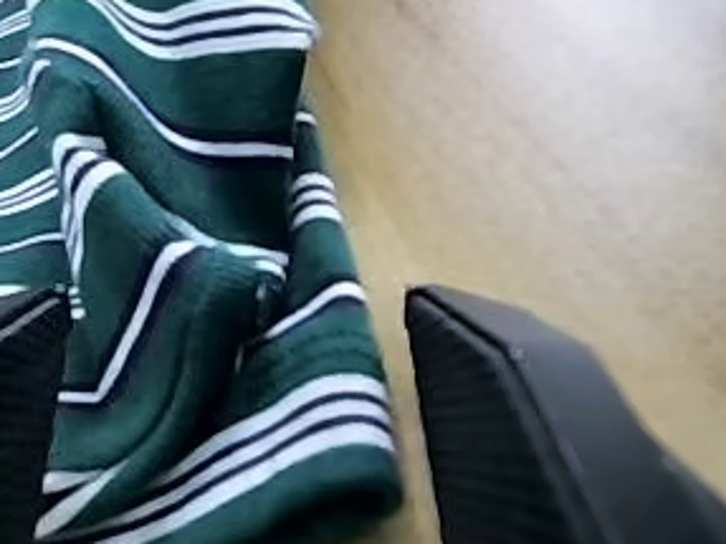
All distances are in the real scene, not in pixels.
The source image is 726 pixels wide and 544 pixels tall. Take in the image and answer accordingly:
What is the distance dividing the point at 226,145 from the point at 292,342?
0.036 metres

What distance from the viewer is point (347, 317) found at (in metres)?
0.118

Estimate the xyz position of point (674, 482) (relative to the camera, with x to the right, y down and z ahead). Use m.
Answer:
(0.024, 0.016, 0.067)

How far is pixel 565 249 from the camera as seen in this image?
0.125 metres

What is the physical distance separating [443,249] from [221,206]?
0.124ft

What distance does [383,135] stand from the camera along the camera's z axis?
152 millimetres

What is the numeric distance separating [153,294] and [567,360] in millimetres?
63

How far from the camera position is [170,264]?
11.5cm

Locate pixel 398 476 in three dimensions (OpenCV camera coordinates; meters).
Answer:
(0.004, 0.027, 0.108)

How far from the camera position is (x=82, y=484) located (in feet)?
0.366

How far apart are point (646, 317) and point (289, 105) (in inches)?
2.53

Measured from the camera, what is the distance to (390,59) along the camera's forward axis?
6.43 inches

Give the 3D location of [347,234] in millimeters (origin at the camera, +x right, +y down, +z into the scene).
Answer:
(-3, -7, 138)

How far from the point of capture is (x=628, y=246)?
123 mm

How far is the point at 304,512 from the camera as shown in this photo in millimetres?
108

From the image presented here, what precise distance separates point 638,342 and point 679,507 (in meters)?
0.054

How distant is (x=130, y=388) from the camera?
114 mm

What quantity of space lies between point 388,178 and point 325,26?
54 mm
